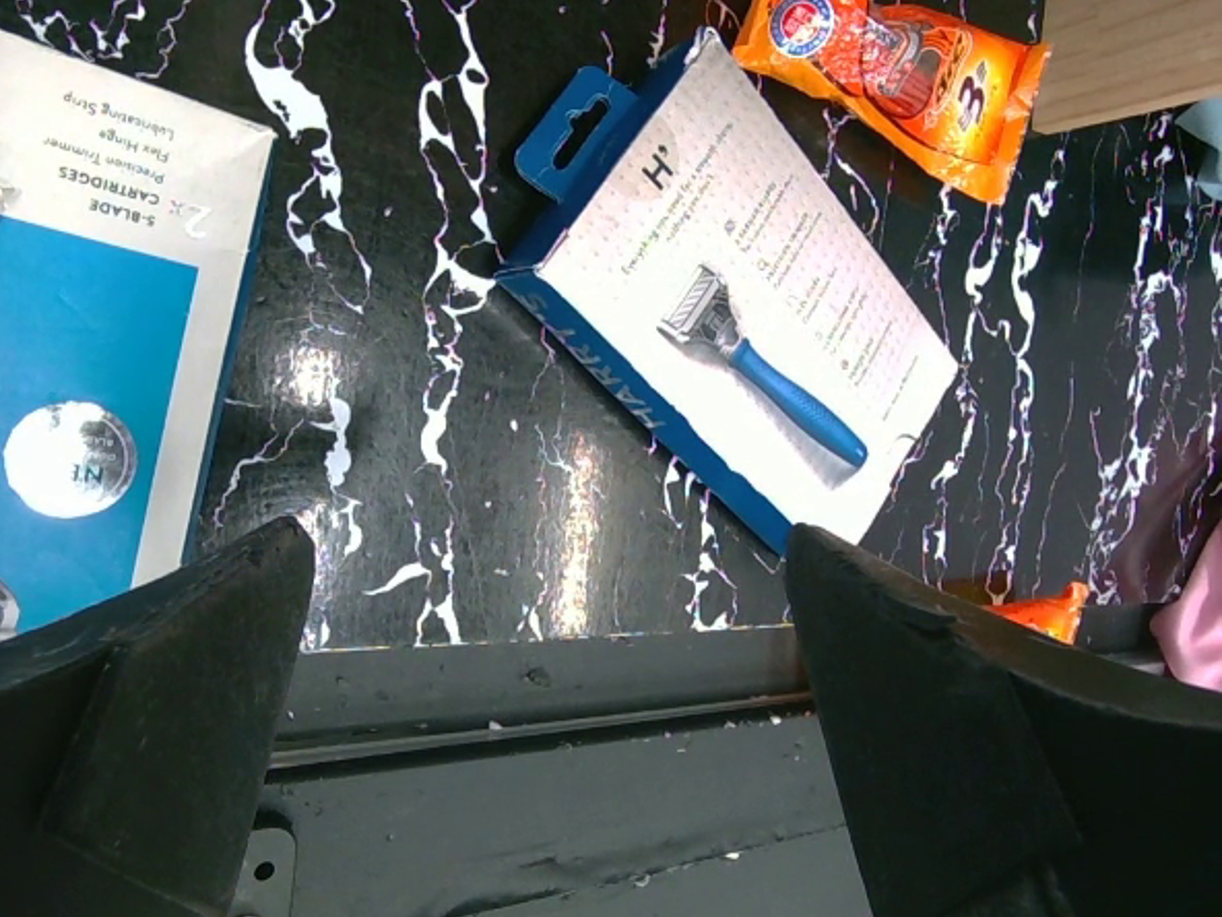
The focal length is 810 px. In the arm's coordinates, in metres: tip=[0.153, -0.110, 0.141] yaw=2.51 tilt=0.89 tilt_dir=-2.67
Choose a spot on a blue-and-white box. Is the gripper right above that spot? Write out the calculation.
Blue-and-white box: pixel (688, 186)
Spot straight below the gripper: (358, 457)
Gap right in the picture ≈ 0.106 m
Gap up in the picture ≈ 0.094 m
Picture right, in the arm's axes = (cos(yaw), sin(yaw)) = (cos(2.51), sin(2.51)) = (-0.807, 0.590)
Picture up, in the arm's axes = (-sin(yaw), cos(yaw)) = (-0.590, -0.807)
Move = gap right × picture right + gap up × picture up = 0.106 × (-0.807, 0.590) + 0.094 × (-0.590, -0.807) = (-0.141, -0.013) m
Target = tip + move = (0.153, -0.110) + (-0.141, -0.013) = (0.012, -0.123) m
Length of the move = √((-0.141)² + (-0.013)²) = 0.142 m
Lined up (within 0.02 m)? 0.142 ≥ 0.02, so no
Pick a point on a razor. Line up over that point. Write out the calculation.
Razor: pixel (700, 325)
Spot straight below the gripper: (358, 457)
Gap right in the picture ≈ 0.114 m
Gap up in the picture ≈ 0.046 m
Picture right, in the arm's axes = (cos(yaw), sin(yaw)) = (cos(2.51), sin(2.51)) = (-0.807, 0.590)
Picture up, in the arm's axes = (-sin(yaw), cos(yaw)) = (-0.590, -0.807)
Move = gap right × picture right + gap up × picture up = 0.114 × (-0.807, 0.590) + 0.046 × (-0.590, -0.807) = (-0.119, 0.030) m
Target = tip + move = (0.153, -0.110) + (-0.119, 0.030) = (0.034, -0.080) m
Length of the move = √((-0.119)² + 0.030²) = 0.123 m
Already lined up (within 0.02 m)? 0.123 ≥ 0.02, so no
